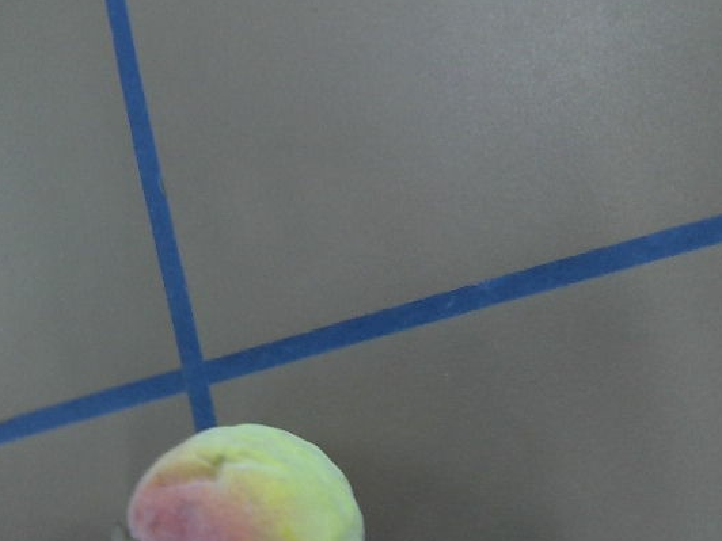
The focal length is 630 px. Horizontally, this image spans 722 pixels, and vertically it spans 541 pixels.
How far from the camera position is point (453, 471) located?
0.770 feet

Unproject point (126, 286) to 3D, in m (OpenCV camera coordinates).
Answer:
(-0.103, 0.007, 0.273)

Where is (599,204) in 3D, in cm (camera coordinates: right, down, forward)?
(9.0, -2.5, 24.0)

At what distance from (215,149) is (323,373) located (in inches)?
4.31

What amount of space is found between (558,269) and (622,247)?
0.079 feet

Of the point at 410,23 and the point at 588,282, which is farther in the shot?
the point at 410,23

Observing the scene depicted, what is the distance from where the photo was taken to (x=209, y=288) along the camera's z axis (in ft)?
0.870

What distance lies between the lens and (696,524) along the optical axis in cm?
21.7

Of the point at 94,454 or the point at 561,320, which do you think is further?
the point at 94,454

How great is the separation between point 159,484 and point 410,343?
0.105m

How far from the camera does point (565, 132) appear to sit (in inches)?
9.70

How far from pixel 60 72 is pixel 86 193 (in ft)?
0.208

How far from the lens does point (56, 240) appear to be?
0.283 meters

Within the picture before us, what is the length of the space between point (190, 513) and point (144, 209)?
14.4cm

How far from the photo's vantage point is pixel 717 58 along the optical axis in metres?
0.240

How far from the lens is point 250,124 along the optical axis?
0.273 m

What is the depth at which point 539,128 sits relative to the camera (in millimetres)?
249

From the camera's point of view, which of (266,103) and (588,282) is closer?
(588,282)

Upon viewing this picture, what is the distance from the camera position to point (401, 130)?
259mm

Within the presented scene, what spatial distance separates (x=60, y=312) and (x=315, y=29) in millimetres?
170

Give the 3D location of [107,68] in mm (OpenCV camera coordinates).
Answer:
(-119, -95, 292)

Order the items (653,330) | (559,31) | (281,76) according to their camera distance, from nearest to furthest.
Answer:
(653,330) < (559,31) < (281,76)

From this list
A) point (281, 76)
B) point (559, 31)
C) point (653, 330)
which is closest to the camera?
point (653, 330)
